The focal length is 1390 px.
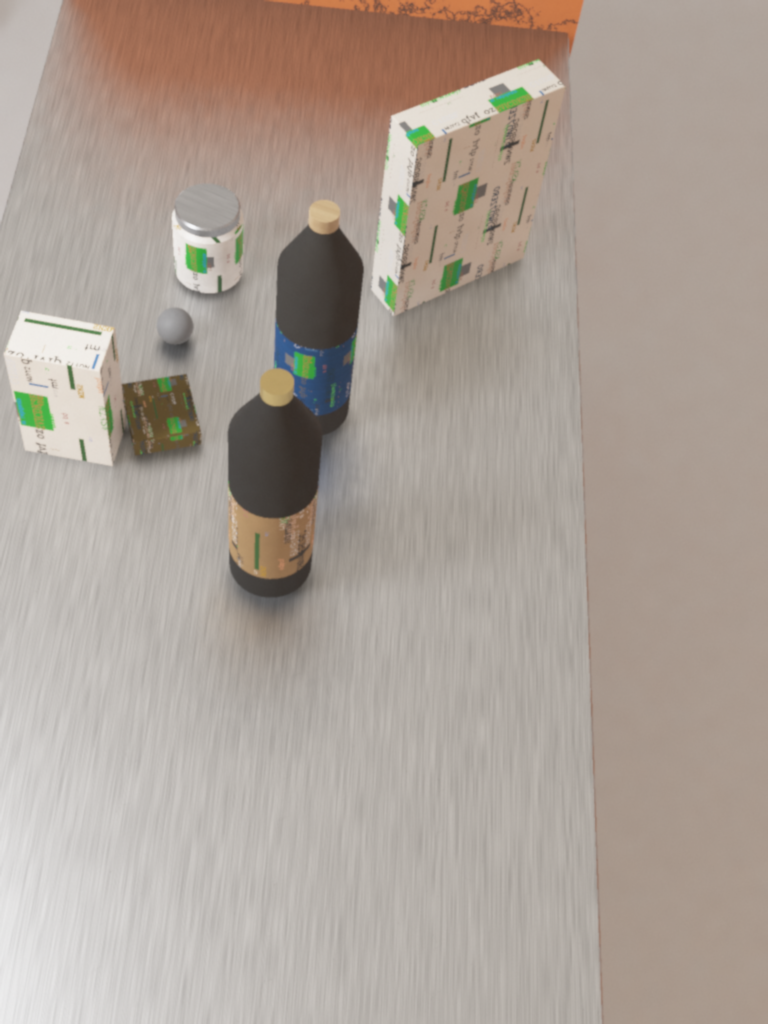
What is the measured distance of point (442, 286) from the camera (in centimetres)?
170.0

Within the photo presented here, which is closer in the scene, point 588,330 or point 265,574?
point 265,574

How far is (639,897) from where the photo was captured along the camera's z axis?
2059mm

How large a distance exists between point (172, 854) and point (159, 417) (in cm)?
49.2

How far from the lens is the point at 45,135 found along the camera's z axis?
1803 mm

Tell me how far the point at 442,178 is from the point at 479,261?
0.631ft

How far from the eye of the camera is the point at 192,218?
5.238 ft

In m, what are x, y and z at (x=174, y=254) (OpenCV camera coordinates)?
(-0.250, -0.308, 1.663)

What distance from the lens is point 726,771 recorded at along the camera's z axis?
2.181m

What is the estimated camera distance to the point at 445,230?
1.610 metres

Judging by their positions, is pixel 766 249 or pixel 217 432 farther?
pixel 766 249

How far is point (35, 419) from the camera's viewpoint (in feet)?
4.865

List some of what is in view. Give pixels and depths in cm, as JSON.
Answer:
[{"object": "box", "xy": [161, 414], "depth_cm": 154.7}, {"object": "jar", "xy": [208, 238], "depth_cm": 160.3}]

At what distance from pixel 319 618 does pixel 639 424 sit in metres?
1.239

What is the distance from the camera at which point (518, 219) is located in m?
1.683

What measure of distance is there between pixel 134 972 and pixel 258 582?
402 mm

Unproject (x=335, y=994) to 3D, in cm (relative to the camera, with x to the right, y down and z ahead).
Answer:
(-4.4, 43.3, 124.9)

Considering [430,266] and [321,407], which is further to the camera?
[430,266]
